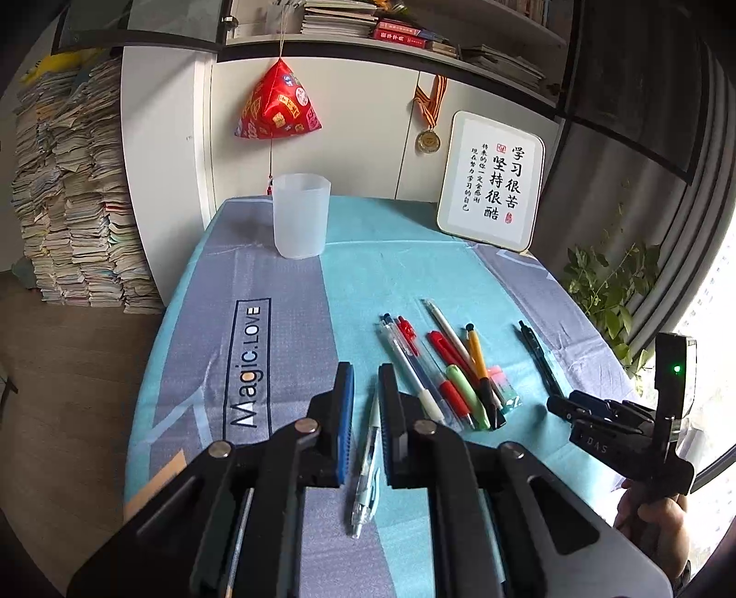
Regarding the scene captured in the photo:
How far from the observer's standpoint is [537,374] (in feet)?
0.863

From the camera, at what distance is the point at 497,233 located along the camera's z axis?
0.466 metres

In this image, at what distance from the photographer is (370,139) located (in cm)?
64.6

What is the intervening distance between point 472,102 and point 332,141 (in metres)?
0.404

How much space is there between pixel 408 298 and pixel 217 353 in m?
0.217

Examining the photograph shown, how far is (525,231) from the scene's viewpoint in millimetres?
460

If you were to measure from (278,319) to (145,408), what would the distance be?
16.0 centimetres

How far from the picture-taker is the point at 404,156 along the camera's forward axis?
0.692 metres

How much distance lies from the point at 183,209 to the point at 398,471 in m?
0.794

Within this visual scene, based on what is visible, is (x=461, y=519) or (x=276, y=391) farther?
(x=276, y=391)

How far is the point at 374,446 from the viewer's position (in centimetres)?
19.1

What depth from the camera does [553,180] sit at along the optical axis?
80.8cm

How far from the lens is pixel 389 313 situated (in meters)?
0.306

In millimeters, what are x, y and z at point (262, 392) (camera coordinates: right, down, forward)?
(-87, 75, 210)

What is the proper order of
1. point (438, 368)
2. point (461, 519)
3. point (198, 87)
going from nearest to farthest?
point (461, 519), point (438, 368), point (198, 87)

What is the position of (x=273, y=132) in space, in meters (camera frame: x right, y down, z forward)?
(-0.207, -0.361, 0.504)

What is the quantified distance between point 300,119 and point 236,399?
22.49 inches

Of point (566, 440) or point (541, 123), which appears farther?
point (541, 123)

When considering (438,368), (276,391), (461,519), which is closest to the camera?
(461,519)

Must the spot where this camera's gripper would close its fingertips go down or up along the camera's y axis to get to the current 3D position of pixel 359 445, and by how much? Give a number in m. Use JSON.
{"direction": "down", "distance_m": 0.073}

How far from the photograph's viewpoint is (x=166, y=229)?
0.628 meters

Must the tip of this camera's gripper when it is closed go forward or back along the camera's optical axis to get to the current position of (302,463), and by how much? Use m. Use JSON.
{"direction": "back", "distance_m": 0.067}

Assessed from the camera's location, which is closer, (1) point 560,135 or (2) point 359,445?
(2) point 359,445

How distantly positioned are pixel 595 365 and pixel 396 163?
0.666 metres

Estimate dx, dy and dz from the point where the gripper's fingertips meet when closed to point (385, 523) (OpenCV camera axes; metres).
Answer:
(0.011, 0.116, 0.016)

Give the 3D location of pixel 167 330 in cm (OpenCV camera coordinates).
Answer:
(-20.5, 3.1, 23.3)

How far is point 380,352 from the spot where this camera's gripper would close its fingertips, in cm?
13.4
